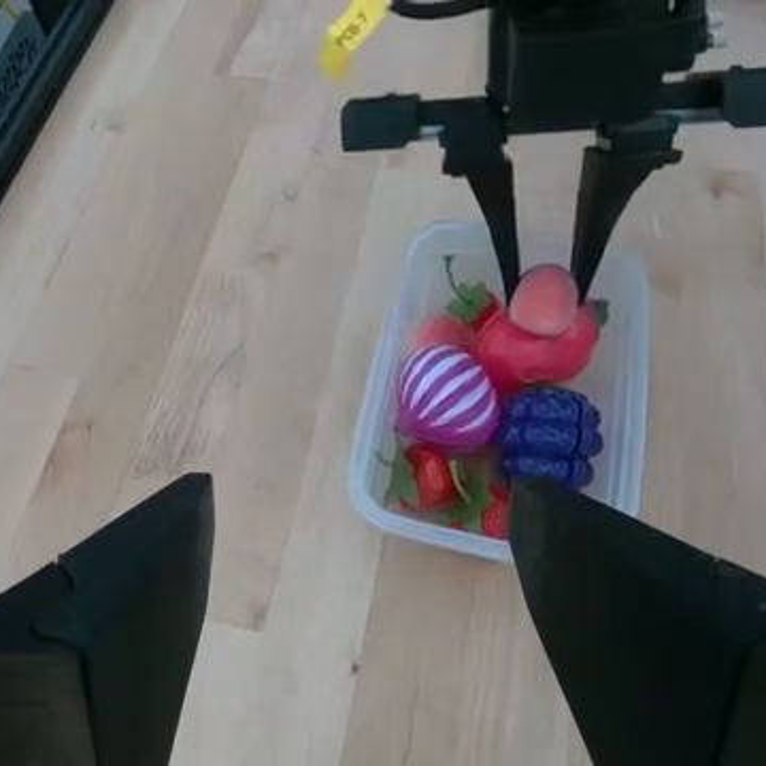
Lateral offset, tool tip to the tupperware at [367, 458]?
=> Right 0.7 inches
What distance along the pointing axis separates the jaws from the tupperware at [367, 458]?
=> 7.2 inches
